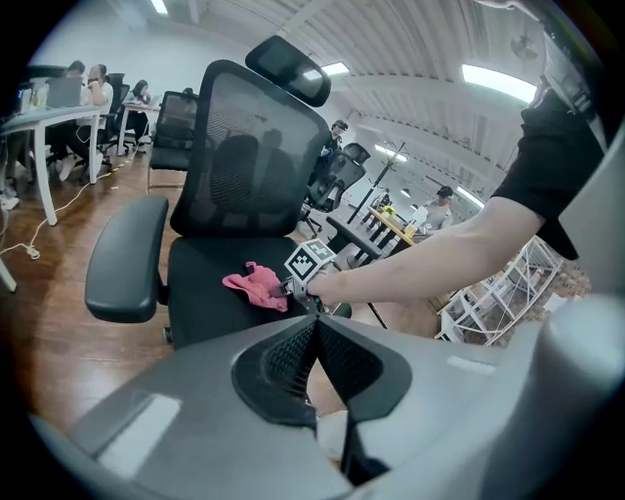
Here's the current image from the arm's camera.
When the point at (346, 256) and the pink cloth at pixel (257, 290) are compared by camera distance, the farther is the point at (346, 256).
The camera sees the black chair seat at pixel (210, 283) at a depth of 315 mm.
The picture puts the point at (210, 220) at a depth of 411 mm.
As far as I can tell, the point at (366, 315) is 1322 mm from the camera.
